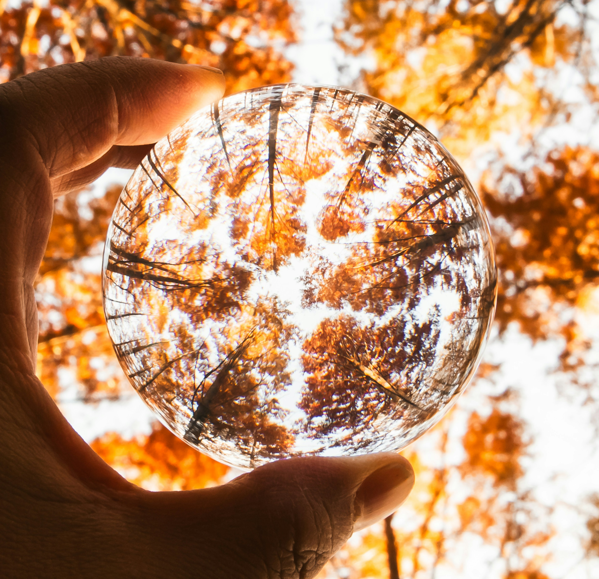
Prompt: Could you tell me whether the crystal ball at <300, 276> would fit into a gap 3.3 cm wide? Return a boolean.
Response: false

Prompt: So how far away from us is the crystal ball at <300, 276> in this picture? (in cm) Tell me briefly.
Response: I'd say 11.6 cm.

